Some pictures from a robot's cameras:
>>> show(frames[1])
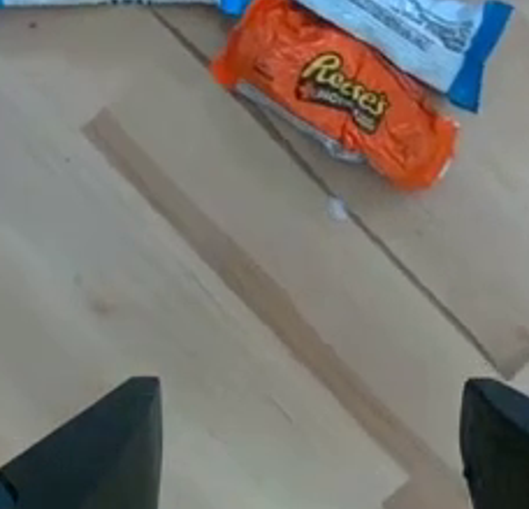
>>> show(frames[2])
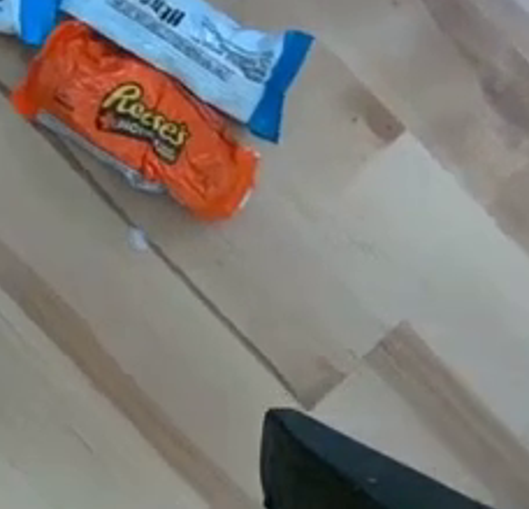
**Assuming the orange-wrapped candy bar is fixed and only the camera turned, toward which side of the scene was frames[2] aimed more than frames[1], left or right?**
Right

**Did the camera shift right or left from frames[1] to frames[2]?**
Right

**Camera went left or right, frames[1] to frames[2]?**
Right

